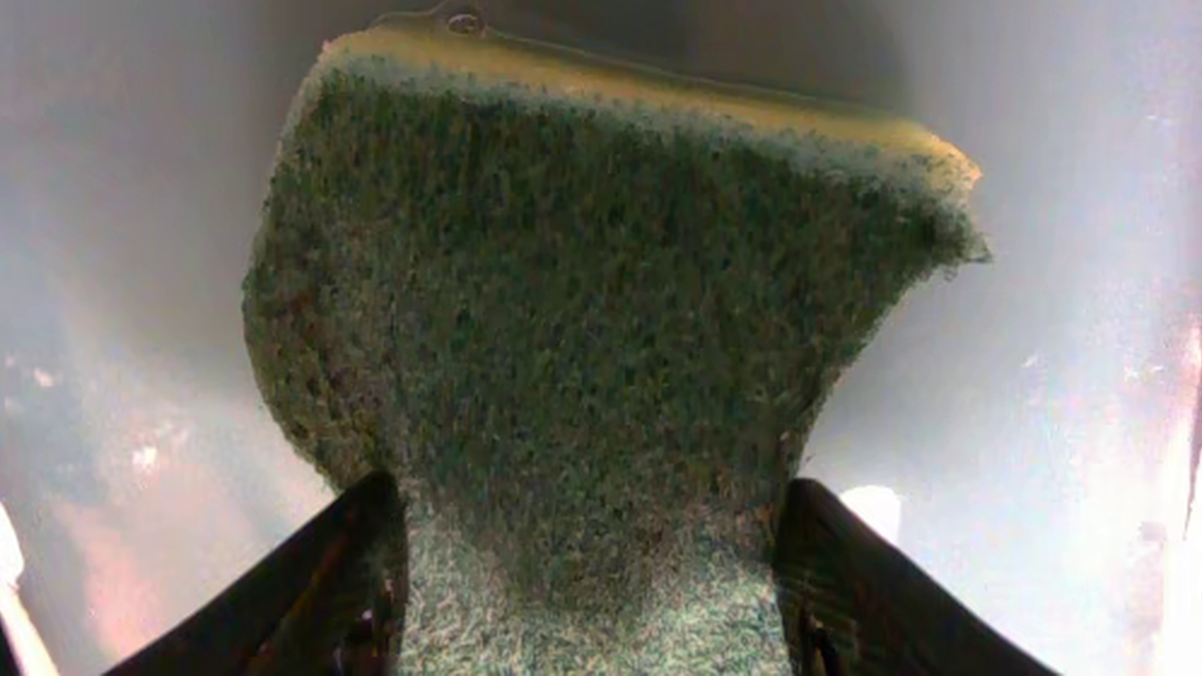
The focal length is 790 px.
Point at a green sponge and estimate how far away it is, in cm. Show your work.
Pixel: (592, 252)
Opposite edges: (247, 281), (804, 438)
Span in pixels = √((804 − 247)² + (438 − 281)²) = 579 px
Real span ≈ 6.2 cm
Depth = focal length × real span ÷ span in pixels = 790 × 6.2 ÷ 579 = 8.5 cm
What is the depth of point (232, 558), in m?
0.114
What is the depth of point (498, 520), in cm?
8.7
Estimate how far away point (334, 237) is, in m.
0.080
